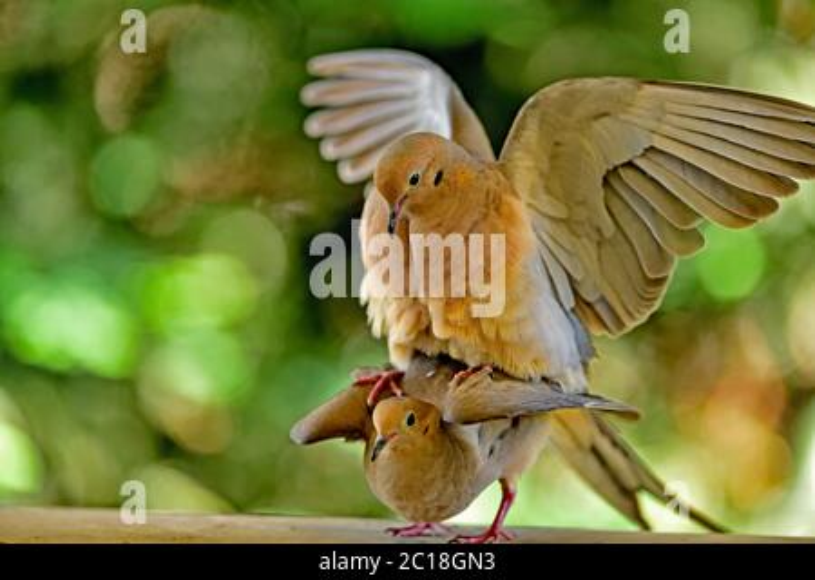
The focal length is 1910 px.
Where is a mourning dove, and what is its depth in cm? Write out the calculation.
Position in the image: (547, 212)
Edges: (366, 209), (812, 176)
Span in pixels = √((812 - 366)² + (209 - 176)²) = 447 px
True span ≈ 23.2 cm
Distance = focal length × true span / span in pixels = 1910 × 23.2 / 447 = 99.1 cm
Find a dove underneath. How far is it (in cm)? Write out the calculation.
Position in the image: (477, 444)
Edges: (292, 430), (719, 528)
Span in pixels = √((719 - 292)² + (528 - 430)²) = 438 px
True span ≈ 22.3 cm
Distance = focal length × true span / span in pixels = 1910 × 22.3 / 438 = 97.2 cm
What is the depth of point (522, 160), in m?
0.986
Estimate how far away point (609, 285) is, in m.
1.009
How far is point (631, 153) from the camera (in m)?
0.989
